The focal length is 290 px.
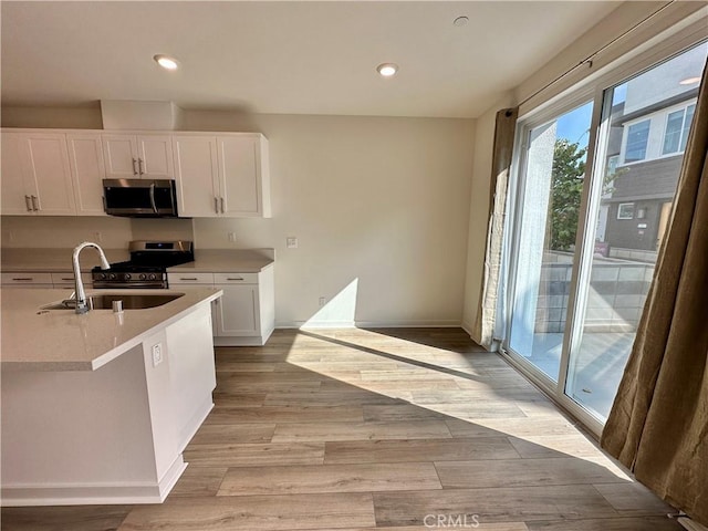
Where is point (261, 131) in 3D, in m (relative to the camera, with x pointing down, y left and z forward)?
(-1.63, 1.12, 3.47)

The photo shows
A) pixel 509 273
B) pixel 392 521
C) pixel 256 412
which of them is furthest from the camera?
pixel 509 273

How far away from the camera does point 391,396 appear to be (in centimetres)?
235

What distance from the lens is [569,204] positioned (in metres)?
2.27

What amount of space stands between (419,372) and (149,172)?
11.6ft

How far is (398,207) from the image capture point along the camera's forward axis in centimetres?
369

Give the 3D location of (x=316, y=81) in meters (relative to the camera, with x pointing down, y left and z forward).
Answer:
(-1.71, 0.34, 2.66)

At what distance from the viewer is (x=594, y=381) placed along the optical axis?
204cm

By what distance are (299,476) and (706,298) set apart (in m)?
2.09

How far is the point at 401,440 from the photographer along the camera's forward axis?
1.88m

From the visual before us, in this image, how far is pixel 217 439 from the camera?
1.88 metres

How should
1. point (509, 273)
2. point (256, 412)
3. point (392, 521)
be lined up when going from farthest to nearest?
point (509, 273), point (256, 412), point (392, 521)

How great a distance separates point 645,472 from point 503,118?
275 cm

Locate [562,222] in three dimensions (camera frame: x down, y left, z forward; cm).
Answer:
(-35, -171, 234)

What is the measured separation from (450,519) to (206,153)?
3.69m

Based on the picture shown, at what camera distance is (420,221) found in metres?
3.72

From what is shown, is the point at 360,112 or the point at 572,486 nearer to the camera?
the point at 572,486

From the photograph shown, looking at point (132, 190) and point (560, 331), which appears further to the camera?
point (132, 190)

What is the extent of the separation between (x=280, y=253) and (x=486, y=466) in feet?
9.76

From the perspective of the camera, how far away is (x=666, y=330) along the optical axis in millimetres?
1271

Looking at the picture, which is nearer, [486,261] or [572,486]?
[572,486]

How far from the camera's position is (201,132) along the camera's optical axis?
3.15 meters

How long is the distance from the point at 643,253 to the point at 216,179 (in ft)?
12.1
